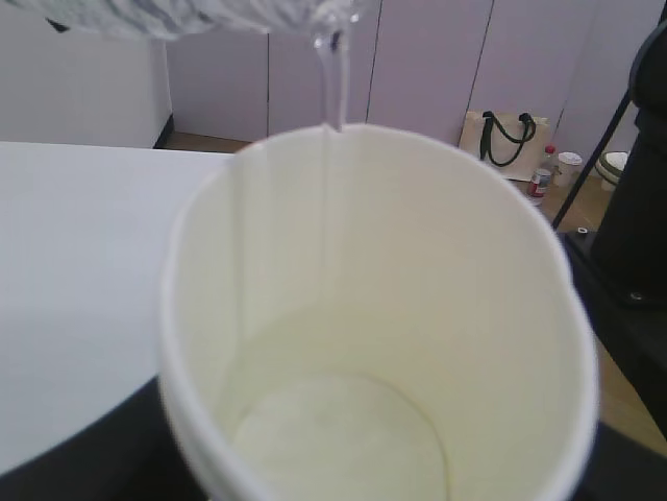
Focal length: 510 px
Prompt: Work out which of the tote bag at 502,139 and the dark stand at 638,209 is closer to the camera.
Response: dark stand

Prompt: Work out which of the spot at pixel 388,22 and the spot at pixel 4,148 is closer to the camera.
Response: spot at pixel 4,148

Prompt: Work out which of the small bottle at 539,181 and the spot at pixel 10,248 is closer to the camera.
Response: spot at pixel 10,248

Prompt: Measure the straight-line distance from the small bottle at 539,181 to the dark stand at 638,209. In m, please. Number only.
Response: 2.01

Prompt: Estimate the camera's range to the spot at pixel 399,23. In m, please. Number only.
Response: 1.88

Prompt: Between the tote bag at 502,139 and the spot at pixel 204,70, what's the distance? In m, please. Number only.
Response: 1.24

